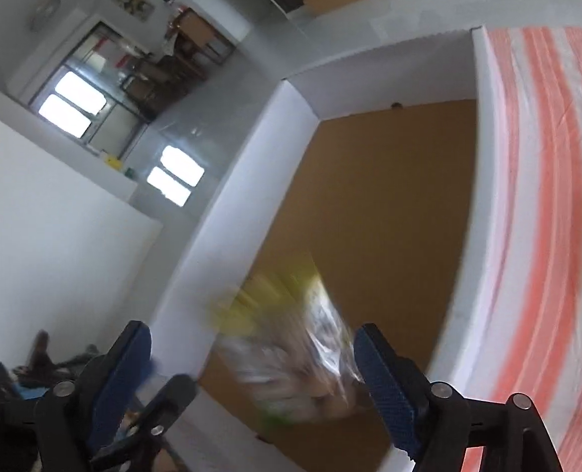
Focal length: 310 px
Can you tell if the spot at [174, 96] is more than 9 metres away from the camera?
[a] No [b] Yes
[a]
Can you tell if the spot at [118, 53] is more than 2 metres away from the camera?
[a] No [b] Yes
[b]
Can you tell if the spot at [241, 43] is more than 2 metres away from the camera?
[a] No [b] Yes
[b]
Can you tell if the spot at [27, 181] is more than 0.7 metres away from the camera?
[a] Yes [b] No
[a]
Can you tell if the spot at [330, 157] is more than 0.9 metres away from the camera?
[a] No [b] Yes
[a]
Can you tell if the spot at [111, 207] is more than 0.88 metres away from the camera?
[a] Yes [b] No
[a]
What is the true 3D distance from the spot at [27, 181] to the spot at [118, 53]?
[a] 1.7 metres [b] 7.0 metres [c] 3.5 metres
[c]
